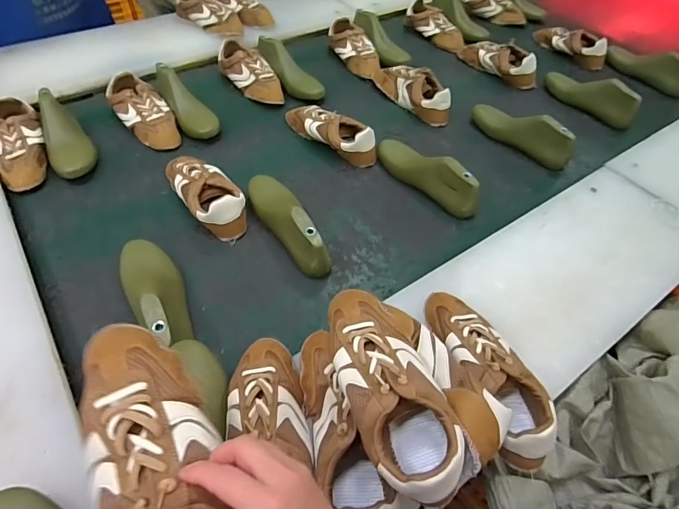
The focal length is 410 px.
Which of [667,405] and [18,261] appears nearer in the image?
[667,405]

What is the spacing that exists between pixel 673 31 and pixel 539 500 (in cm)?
176.8

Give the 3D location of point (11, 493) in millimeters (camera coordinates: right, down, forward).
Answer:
(-333, 243, 421)

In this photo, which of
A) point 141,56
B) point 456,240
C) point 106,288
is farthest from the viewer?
point 141,56

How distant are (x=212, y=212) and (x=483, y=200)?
1.707ft

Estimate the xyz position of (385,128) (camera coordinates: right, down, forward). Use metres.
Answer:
(0.111, -0.301, 0.991)

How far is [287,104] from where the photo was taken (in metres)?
1.017

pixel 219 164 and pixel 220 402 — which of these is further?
pixel 219 164

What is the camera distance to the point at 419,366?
1.453ft

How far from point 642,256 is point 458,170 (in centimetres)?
33.4

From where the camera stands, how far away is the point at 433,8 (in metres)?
1.293

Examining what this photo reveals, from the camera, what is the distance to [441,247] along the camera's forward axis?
755mm

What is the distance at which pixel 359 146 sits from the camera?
837 mm

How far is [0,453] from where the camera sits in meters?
0.468

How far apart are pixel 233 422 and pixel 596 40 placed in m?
1.373

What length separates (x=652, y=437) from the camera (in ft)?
1.768

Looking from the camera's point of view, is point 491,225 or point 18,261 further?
point 491,225

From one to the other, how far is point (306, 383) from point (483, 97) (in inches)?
37.18

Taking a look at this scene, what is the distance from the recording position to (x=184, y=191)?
2.418ft

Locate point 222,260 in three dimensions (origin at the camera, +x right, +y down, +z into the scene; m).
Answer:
(-0.202, 0.010, 0.716)

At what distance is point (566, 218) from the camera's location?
2.473ft

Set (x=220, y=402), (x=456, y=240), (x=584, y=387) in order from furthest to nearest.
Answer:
(x=456, y=240)
(x=584, y=387)
(x=220, y=402)

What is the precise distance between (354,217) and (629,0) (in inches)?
64.05
